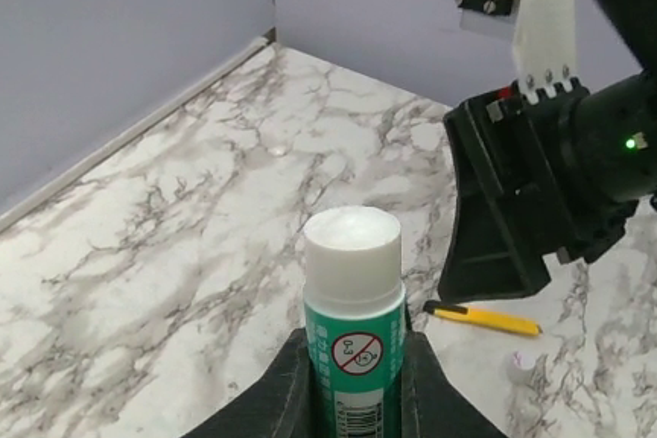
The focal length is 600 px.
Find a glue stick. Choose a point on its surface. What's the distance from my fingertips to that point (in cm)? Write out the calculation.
Where the fingertips would meet: pixel (364, 346), depth ≈ 14.9 cm
Glue stick: pixel (353, 286), depth ≈ 10.5 cm
Forward = object depth - fingertip depth = 10.5 - 14.9 = -4.4 cm
Right of the fingertips ≈ 0.0 cm
Down from the fingertips ≈ -1.6 cm
Distance = √(forward² + right² + down²) = √((-4.4)² + 0.0² + (-1.6)²) = 4.7 cm
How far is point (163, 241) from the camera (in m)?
0.57
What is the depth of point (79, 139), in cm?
64.1
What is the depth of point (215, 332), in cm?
50.9
